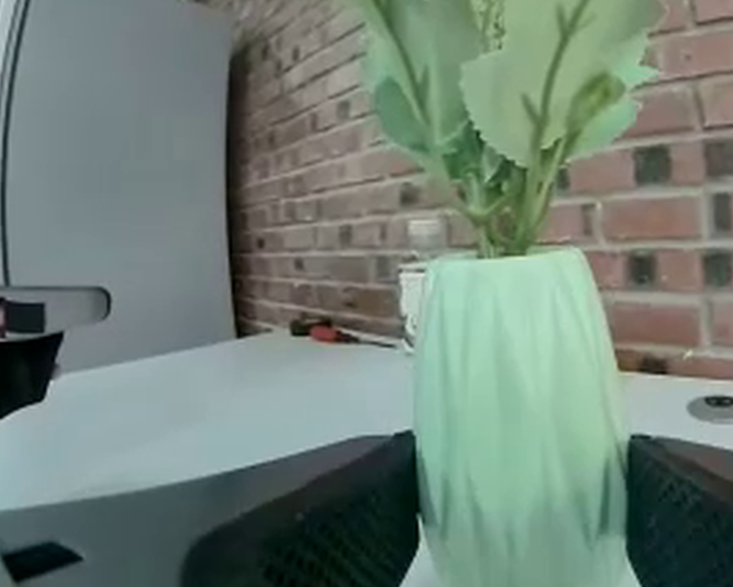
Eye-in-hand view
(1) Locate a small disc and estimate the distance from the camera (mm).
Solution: (723, 409), 253 millimeters
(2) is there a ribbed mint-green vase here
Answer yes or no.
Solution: yes
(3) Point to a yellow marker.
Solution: no yellow marker in this image
